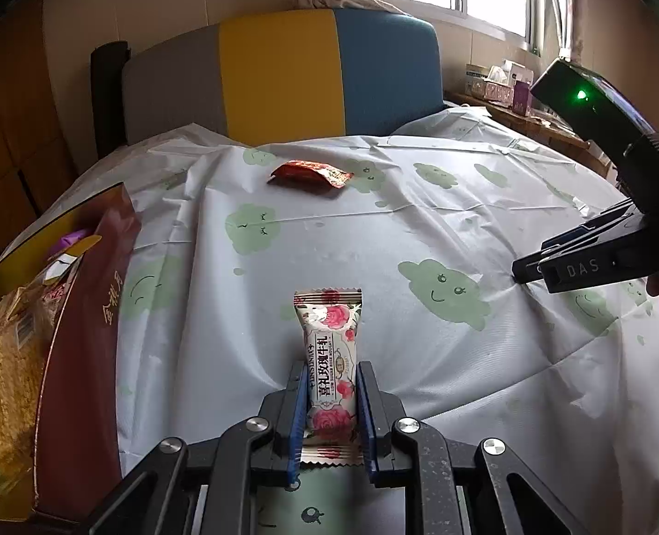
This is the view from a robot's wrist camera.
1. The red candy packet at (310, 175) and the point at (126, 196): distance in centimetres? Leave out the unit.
17.8
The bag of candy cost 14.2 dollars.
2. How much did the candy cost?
14.2 dollars
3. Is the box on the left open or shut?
The box on the left is open.
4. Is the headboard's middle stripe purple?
No, it's yellow.
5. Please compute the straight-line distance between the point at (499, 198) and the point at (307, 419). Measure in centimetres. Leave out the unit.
29.7
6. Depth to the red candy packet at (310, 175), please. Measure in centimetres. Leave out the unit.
26.6
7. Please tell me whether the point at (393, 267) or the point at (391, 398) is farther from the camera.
point at (393, 267)
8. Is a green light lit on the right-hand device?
Yes, a green light is on.
